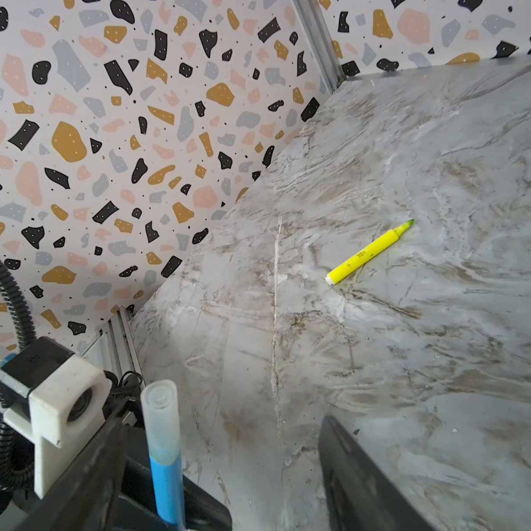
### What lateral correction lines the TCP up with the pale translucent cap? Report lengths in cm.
left by 2.6

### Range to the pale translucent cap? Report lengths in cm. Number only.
12.9

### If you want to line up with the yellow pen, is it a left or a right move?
right

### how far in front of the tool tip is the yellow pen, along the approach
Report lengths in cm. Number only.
27.5

